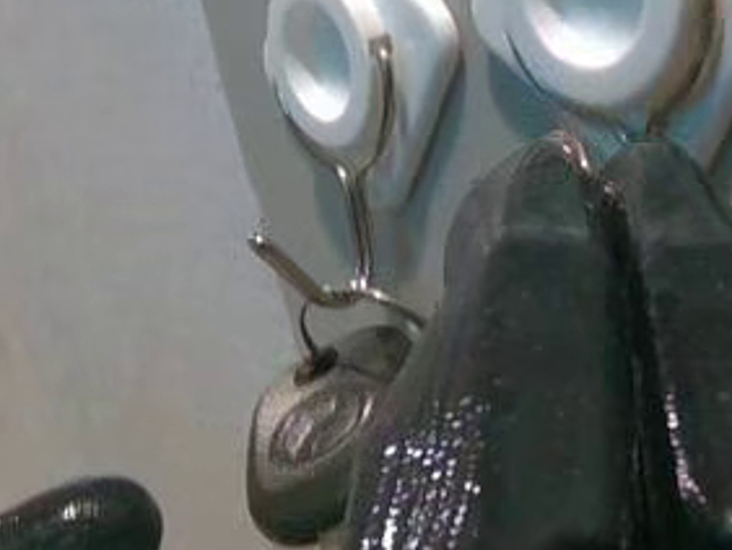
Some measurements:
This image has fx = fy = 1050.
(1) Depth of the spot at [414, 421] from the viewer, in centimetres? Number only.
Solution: 6.4
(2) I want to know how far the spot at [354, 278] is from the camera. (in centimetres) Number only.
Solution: 18.2
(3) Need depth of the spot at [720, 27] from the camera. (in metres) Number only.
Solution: 0.103
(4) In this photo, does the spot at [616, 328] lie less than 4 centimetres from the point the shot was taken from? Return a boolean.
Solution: False
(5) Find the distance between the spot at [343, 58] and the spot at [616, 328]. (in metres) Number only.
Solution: 0.105
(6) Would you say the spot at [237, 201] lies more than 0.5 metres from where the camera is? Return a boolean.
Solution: False
